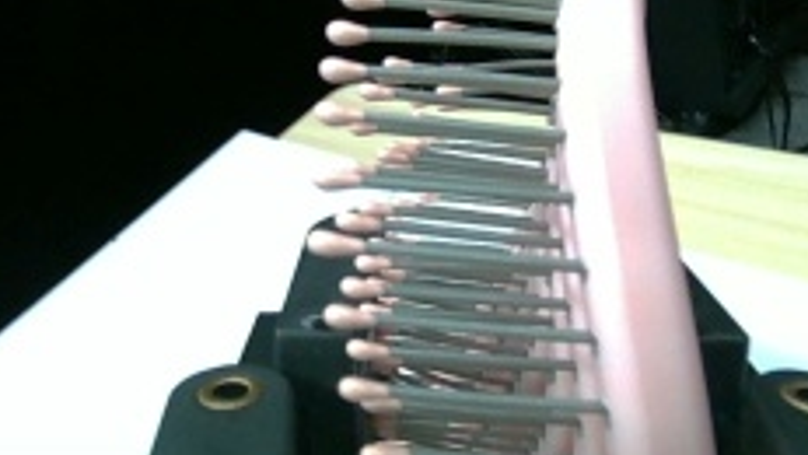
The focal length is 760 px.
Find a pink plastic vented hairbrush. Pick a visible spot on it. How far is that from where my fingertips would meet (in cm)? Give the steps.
Where the fingertips would meet: pixel (460, 271), depth ≈ 11.2 cm
Pink plastic vented hairbrush: pixel (512, 306), depth ≈ 7.7 cm
Ahead = object depth - fingertip depth = 7.7 - 11.2 = -3.5 cm
Right of the fingertips ≈ 0.2 cm
Down from the fingertips ≈ 0.1 cm
Straight-line distance = sqrt(ahead^2 + right^2 + down^2) = sqrt((-3.5)^2 + 0.2^2 + 0.1^2) = 3.5 cm
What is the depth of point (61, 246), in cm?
101.9
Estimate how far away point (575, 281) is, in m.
0.07
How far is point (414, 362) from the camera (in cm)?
7.8
